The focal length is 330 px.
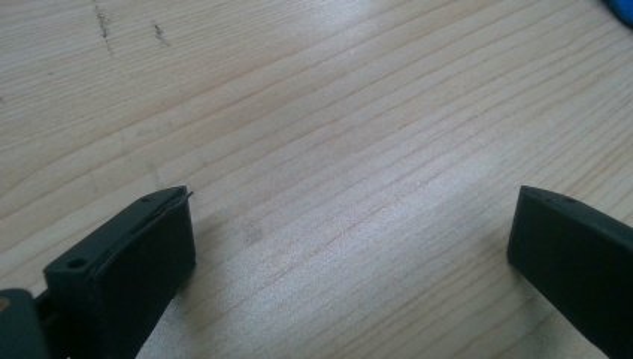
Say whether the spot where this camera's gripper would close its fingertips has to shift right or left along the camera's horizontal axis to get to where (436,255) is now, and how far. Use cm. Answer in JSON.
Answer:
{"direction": "right", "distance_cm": 2.6}

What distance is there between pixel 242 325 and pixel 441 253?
6.1 centimetres

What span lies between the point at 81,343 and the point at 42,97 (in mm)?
112

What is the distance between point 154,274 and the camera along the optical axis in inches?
2.77

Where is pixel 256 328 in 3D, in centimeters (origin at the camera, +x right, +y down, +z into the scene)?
(-1.7, 4.1, 8.8)

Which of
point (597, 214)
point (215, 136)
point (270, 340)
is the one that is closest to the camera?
point (597, 214)

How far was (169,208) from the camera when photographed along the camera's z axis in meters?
0.076

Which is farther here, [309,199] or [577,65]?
[577,65]

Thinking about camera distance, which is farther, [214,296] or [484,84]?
[484,84]

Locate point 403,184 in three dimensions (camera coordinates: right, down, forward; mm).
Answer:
(29, 2, 107)

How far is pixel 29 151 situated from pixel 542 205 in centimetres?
15.8

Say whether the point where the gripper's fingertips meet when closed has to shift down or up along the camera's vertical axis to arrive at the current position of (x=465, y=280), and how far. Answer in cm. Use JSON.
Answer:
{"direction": "down", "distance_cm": 2.2}

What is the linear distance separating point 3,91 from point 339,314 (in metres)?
0.151

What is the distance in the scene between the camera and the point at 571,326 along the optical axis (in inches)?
3.48

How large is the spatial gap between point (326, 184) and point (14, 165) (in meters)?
0.108

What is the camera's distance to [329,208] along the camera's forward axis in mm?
104

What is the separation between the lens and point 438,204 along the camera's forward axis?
0.342 ft

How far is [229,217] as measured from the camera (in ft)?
0.336

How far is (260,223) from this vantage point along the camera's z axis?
0.334 ft

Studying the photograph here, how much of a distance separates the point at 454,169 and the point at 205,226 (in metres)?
0.084

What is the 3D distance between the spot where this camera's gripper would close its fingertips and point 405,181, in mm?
22

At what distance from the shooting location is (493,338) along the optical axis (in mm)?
87

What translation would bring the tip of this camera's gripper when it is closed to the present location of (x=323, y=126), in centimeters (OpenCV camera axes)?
(-0.7, -2.7, 0.4)

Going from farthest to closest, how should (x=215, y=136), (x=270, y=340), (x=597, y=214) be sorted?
1. (x=215, y=136)
2. (x=270, y=340)
3. (x=597, y=214)

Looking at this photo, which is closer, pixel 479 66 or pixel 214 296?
pixel 214 296

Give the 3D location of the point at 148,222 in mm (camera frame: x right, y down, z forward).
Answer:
(-37, 9, 70)

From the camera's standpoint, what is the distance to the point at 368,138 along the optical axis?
0.115m
